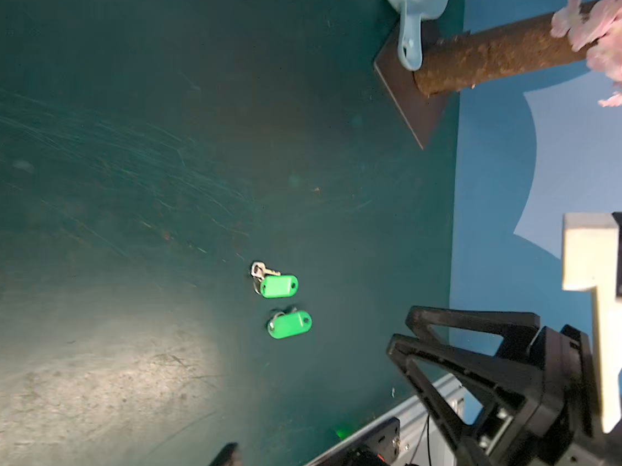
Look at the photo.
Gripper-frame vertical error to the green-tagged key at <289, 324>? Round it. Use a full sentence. The TCP, moving up or down in the gripper's own frame to center on the green-tagged key at <289, 324>, needs to go 19 cm down.
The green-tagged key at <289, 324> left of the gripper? yes
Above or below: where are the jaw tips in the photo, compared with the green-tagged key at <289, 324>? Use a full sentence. The jaw tips appear below the green-tagged key at <289, 324> in the photo.
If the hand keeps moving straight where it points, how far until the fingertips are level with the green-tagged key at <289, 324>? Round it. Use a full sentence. The fingertips would draw even with the green-tagged key at <289, 324> after a forward move of 27 cm.
